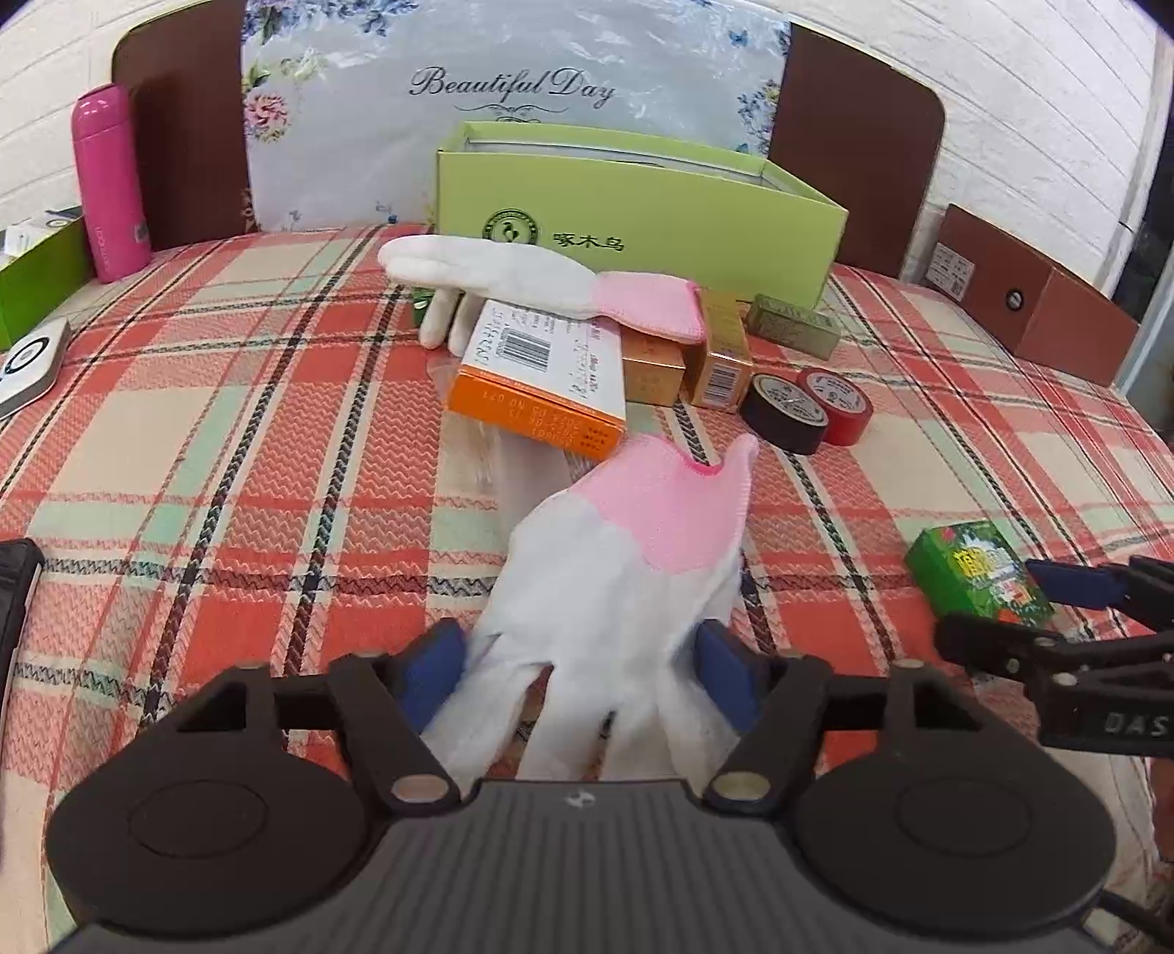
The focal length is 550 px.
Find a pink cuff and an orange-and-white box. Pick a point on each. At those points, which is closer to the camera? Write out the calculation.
Pink cuff: pixel (650, 303), depth ≈ 25.7 cm
Orange-and-white box: pixel (540, 376), depth ≈ 20.3 cm
Depths: 20.3 < 25.7
Answer: orange-and-white box
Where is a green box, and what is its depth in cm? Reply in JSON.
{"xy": [723, 220], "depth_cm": 31.9}
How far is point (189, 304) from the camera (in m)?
0.295
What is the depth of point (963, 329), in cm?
43.2
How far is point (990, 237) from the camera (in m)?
0.419
